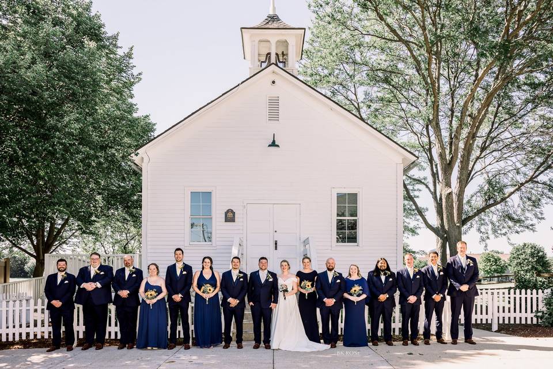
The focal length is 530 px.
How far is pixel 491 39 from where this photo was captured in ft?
58.0

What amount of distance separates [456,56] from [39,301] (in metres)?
16.7

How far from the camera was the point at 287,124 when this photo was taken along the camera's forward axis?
14930 millimetres

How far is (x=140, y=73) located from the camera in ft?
84.3

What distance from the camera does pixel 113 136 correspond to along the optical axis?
21906 millimetres

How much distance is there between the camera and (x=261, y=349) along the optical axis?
10.5 meters

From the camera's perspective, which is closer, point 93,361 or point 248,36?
point 93,361

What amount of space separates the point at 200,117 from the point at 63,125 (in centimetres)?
598

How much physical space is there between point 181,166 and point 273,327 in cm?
582

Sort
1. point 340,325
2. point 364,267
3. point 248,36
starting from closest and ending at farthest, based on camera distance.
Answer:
point 340,325 < point 364,267 < point 248,36

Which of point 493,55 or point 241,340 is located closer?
point 241,340

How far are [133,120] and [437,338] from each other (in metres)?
16.0

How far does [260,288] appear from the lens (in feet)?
35.0

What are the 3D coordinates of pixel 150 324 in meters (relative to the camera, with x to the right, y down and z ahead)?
(-2.51, 2.77, 10.53)

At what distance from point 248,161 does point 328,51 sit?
32.9 ft

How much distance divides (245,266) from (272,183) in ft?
7.83

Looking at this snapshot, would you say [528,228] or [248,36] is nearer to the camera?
[248,36]

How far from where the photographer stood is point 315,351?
403 inches

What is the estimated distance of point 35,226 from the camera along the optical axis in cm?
1942

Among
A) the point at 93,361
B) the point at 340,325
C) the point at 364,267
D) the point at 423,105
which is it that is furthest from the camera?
the point at 423,105

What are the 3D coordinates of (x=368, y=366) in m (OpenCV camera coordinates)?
(1.56, 3.06, 8.95)

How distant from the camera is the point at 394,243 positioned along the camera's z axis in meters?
14.7

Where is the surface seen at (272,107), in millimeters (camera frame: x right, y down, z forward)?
(-122, -2174, 15000)
